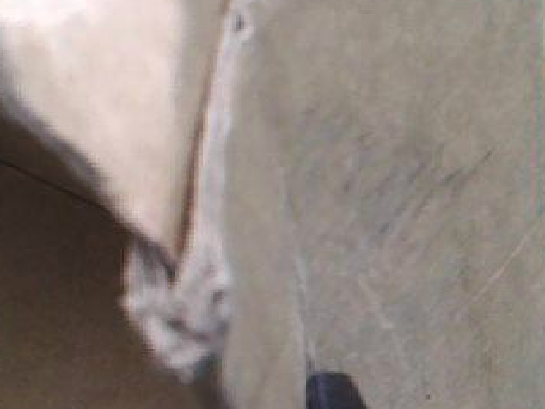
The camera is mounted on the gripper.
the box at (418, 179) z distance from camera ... 12.3 cm
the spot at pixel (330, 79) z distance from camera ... 9.8 cm
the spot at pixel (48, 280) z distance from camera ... 26.6 cm
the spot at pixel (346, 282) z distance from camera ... 11.5 cm
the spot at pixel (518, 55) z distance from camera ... 13.5 cm
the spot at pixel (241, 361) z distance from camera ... 8.1 cm
